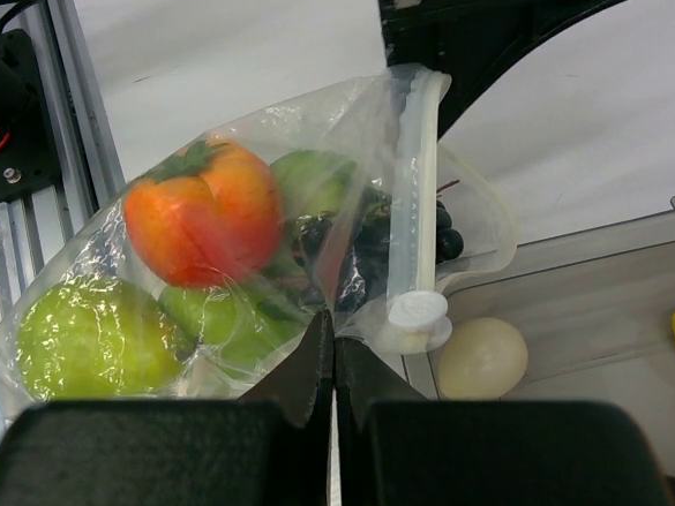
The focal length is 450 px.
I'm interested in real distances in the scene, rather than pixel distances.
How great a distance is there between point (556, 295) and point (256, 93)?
30.7cm

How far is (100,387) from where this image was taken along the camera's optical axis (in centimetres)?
19.6

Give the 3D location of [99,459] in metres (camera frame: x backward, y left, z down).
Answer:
(-0.032, 0.017, 0.015)

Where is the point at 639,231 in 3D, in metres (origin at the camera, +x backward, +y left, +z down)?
(-0.334, -0.226, -0.016)

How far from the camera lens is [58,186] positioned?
0.40 m

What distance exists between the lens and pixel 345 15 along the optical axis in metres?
0.44

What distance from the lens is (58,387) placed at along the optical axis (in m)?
0.19

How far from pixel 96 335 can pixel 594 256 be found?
12.86 inches

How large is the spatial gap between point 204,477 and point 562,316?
1.092 feet

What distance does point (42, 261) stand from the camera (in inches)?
14.69

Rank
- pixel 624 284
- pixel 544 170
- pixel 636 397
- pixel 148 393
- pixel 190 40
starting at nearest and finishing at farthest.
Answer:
pixel 148 393, pixel 636 397, pixel 624 284, pixel 544 170, pixel 190 40

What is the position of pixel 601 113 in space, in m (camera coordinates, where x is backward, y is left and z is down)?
(-0.375, -0.221, -0.117)

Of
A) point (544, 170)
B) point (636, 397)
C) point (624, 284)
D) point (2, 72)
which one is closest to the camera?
point (636, 397)

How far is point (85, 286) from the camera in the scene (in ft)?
0.69

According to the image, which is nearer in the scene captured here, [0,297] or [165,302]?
[165,302]

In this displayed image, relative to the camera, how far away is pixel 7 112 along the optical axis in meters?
0.41

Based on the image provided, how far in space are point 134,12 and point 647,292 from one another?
54.1cm

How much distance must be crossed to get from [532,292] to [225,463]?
330mm

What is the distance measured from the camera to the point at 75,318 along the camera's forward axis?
20.5cm

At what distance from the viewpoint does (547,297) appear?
32.2 centimetres

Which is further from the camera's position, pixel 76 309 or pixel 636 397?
pixel 636 397

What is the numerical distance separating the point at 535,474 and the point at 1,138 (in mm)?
515
